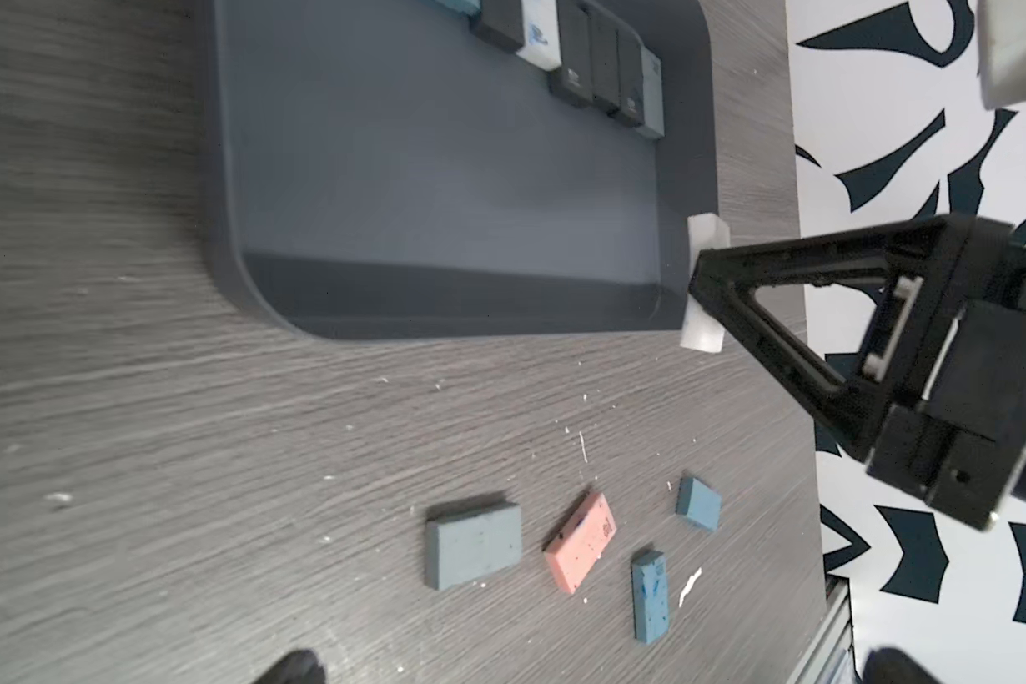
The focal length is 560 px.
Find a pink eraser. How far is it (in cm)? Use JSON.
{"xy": [576, 548], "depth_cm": 28.4}
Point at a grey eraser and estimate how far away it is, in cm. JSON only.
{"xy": [476, 541], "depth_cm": 23.3}
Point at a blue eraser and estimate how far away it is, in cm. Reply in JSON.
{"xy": [648, 569], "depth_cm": 33.5}
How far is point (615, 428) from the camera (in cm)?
32.9
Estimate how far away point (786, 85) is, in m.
0.578
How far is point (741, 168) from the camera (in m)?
0.481
